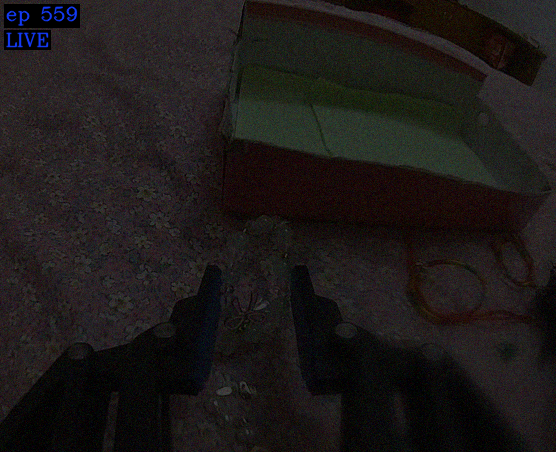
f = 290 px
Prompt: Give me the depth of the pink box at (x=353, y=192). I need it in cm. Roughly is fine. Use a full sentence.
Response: The camera depth at the pink box at (x=353, y=192) is 14 centimetres.

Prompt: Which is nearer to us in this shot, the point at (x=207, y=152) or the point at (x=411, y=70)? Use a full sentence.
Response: For the point at (x=207, y=152) versus the point at (x=411, y=70), closer to the camera is the point at (x=207, y=152).

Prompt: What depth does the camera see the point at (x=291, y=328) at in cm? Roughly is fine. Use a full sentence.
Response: From where the picture was taken, the point at (x=291, y=328) is about 13 centimetres away.

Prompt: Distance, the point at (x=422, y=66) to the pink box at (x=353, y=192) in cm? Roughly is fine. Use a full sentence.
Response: The distance from the point at (x=422, y=66) to the pink box at (x=353, y=192) is 20 centimetres.

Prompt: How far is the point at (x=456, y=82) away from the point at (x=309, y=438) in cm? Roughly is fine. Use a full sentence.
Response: Going straight from the point at (x=456, y=82) to the point at (x=309, y=438) covers 33 centimetres.

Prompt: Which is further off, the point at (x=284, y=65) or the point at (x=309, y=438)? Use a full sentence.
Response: Of the point at (x=284, y=65) and the point at (x=309, y=438), the one sitting further away is the point at (x=284, y=65).

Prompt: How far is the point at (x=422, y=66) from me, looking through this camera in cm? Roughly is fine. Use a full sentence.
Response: Seen from the camera, the point at (x=422, y=66) lies at a depth of 23 centimetres.

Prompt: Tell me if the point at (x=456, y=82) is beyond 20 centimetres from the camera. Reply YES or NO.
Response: YES

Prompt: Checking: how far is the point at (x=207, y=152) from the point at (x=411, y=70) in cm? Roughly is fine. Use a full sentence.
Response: The estimated distance from the point at (x=411, y=70) to the point at (x=207, y=152) is 22 centimetres.

